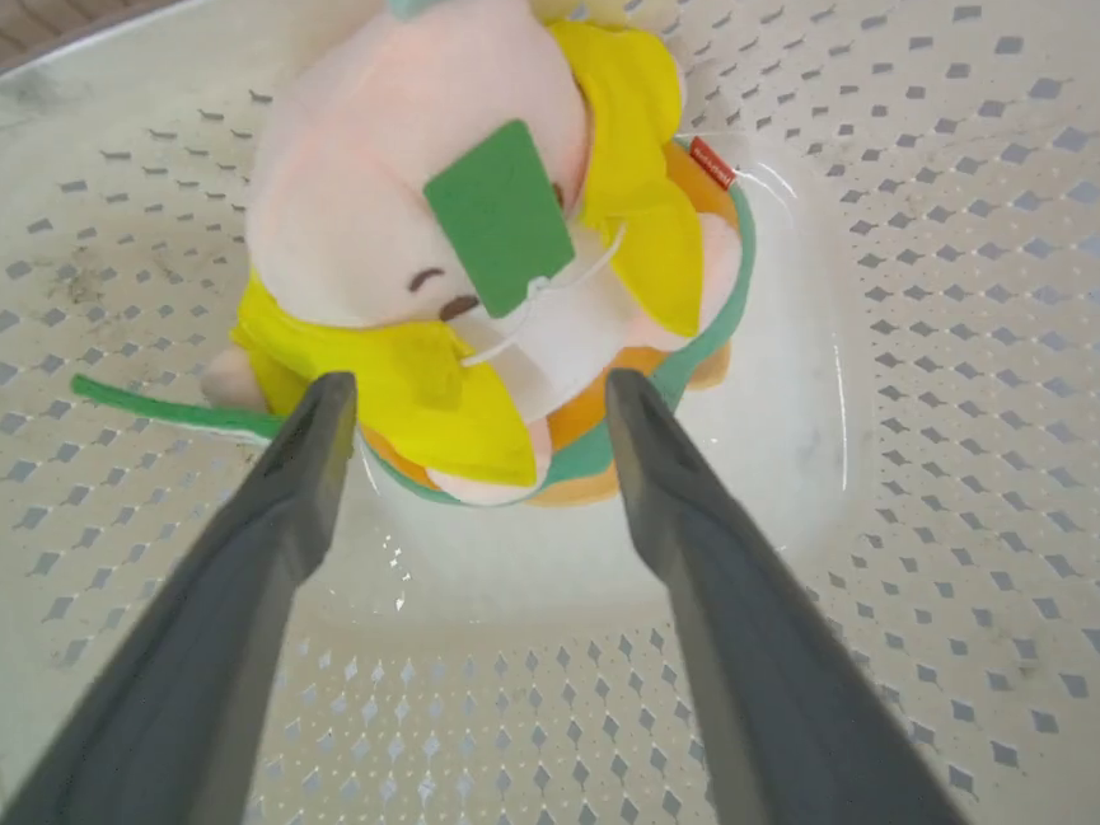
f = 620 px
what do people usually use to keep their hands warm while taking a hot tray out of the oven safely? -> oven mitts
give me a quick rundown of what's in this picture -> a pale pink plush toy with yellow fabric around it is lying in an off-white plastic basket full of small holes. a green tag hangs from it on a white loop, and there's orange and green fabric around its lower part. two dark gripper fingers reach in from the bottom of the view.
depth check: the cream perforated plastic basket at 959,290 vs the flat green tag at 497,220, which is farther -> The cream perforated plastic basket
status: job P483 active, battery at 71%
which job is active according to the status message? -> the active job is P483.
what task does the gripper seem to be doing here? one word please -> grasping
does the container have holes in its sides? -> yes, lots of small ones
How wide do my fingers need to spread to hold the flat green tag at 497,220? Use millimetres. -> 21 millimeters
